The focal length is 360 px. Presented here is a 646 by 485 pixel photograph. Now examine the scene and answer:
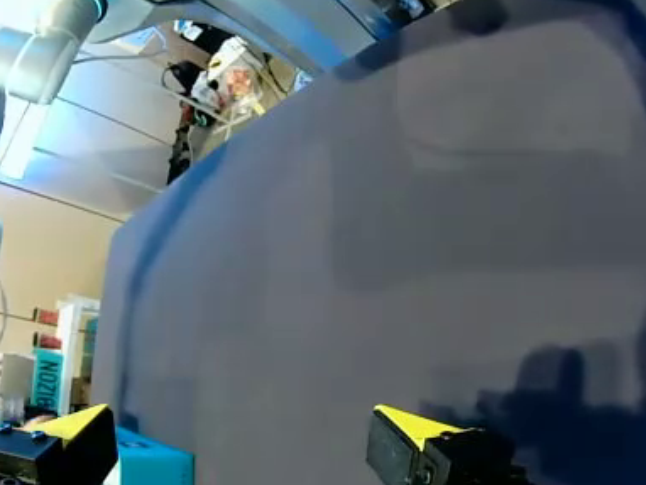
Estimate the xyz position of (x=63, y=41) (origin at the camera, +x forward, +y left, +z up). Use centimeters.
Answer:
(42.8, 41.9, 37.4)

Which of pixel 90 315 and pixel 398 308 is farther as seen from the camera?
pixel 90 315

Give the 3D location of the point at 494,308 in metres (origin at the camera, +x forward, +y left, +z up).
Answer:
(0.316, -0.170, -0.058)

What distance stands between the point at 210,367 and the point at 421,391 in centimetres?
37.0

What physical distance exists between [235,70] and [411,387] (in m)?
2.426

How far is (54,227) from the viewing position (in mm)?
1809

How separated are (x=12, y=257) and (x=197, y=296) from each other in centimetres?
186.3

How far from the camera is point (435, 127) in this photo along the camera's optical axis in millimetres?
420

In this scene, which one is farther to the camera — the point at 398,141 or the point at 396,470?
the point at 398,141

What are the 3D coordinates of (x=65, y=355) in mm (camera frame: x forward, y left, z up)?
(1429, 1316, -579)

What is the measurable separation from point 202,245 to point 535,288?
1.940 feet

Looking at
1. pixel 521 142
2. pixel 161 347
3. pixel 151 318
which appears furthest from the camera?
pixel 151 318

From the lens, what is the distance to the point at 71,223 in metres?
1.909

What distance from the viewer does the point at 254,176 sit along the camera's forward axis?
2.079 ft

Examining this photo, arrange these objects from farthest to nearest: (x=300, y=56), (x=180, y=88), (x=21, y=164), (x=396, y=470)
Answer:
(x=180, y=88)
(x=21, y=164)
(x=300, y=56)
(x=396, y=470)

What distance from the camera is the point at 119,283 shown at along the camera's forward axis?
95.7cm

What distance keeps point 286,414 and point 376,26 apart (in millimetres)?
963

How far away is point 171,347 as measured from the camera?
650 mm

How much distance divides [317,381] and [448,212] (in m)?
0.251

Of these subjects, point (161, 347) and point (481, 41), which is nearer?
point (481, 41)

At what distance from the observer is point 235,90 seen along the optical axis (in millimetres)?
2297

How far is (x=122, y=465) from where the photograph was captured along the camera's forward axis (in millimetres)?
397

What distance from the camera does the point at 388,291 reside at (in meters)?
0.398
